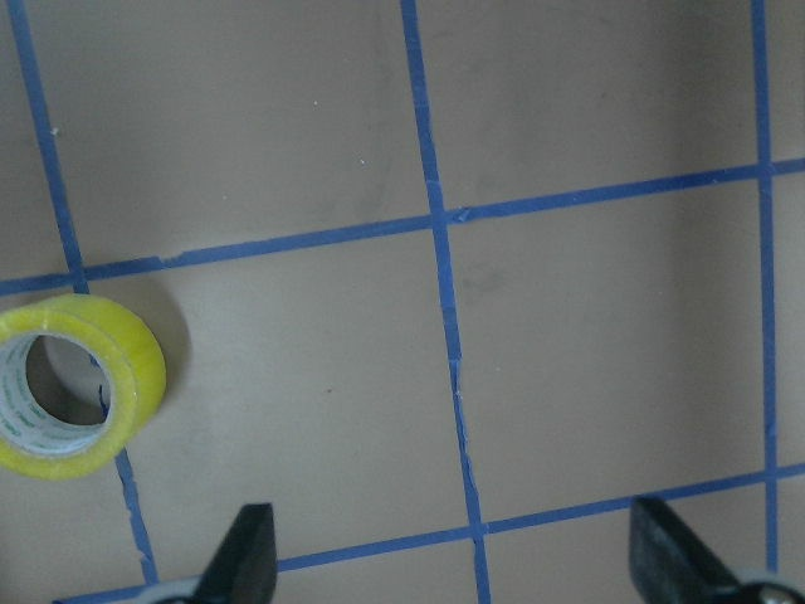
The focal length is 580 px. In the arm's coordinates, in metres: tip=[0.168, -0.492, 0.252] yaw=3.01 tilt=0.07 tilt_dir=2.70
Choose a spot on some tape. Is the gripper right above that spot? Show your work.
Tape: pixel (48, 447)
Spot straight below the gripper: (398, 343)
Offset right in the picture: about -0.229 m
Offset up in the picture: about -0.055 m
Picture right, in the arm's axes = (cos(yaw), sin(yaw)) = (cos(3.01), sin(3.01)) = (-0.991, 0.131)
Picture up, in the arm's axes = (-sin(yaw), cos(yaw)) = (-0.131, -0.991)
Move = offset right * picture right + offset up * picture up = -0.229 * (-0.991, 0.131) + (-0.055) * (-0.131, -0.991) = (0.234, 0.025) m
Goal = tip + move = (0.168, -0.492) + (0.234, 0.025) = (0.402, -0.467) m
Length of the move = sqrt(0.234^2 + 0.025^2) = 0.235 m
Lined up (within 0.02 m)? 0.235 >= 0.02, so no
